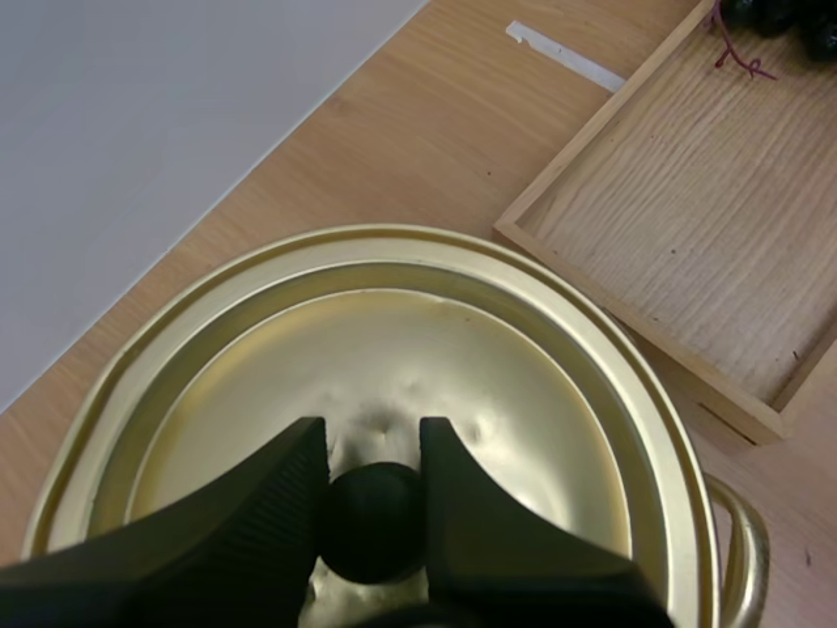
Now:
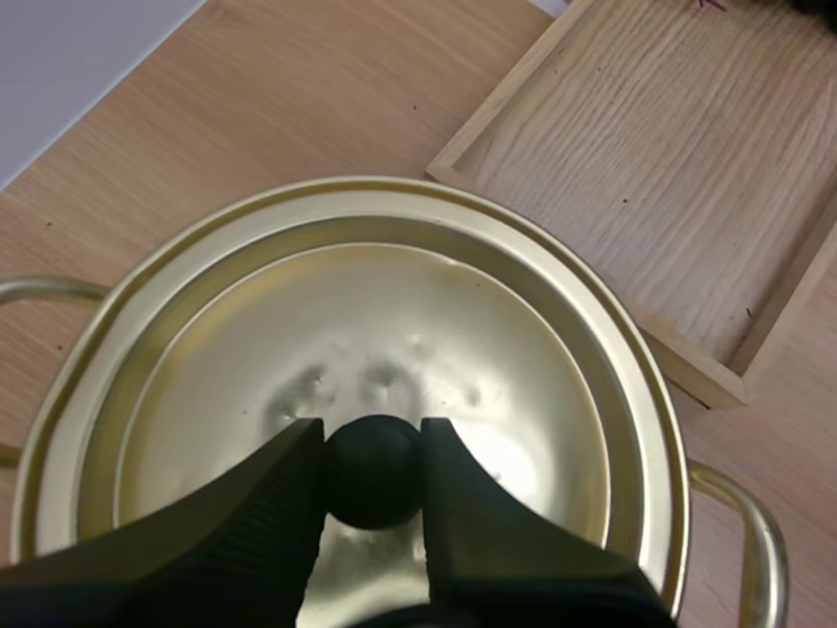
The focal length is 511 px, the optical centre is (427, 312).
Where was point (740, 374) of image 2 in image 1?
[779, 411]
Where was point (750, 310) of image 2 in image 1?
[796, 353]
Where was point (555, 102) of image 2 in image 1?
[610, 166]
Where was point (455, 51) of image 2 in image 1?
[525, 126]
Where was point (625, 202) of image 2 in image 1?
[674, 252]
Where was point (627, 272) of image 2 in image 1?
[673, 314]
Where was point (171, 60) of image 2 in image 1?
[300, 142]
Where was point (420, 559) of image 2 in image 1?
hidden
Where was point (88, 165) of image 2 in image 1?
[236, 222]
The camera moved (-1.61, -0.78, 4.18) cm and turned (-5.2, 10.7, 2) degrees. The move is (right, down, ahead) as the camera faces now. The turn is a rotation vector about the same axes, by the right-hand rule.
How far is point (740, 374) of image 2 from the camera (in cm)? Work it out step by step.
Same point in image 1: (779, 411)
Lens distortion: small
Corrected for the turn = (779, 411) rotated by (5.2, -10.7, -2) degrees = (652, 347)
Disparity in x = 652 − 740 = -88 px
Pixels from centre = 652 − 427 = 225 px
Depth = (focal length × move right − pixels from centre × move ahead) ÷ disparity = (511 × (-1.61) − 225 × 4.18) ÷ (-88) = (-822.71 − 940.5) ÷ (-88) = -1763.21 ÷ (-88) = 20.0 cm
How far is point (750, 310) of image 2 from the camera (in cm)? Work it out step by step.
Same point in image 1: (796, 353)
Lens distortion: small
Corrected for the turn = (796, 353) rotated by (5.2, -10.7, -2) degrees = (666, 295)
Disparity in x = 666 − 750 = -84 px
Pixels from centre = 666 − 427 = 239 px
Depth = (focal length × move right − pixels from centre × move ahead) ÷ disparity = (511 × (-1.61) − 239 × 4.18) ÷ (-84) = (-822.71 − 999.02) ÷ (-84) = -1821.73 ÷ (-84) = 21.7 cm
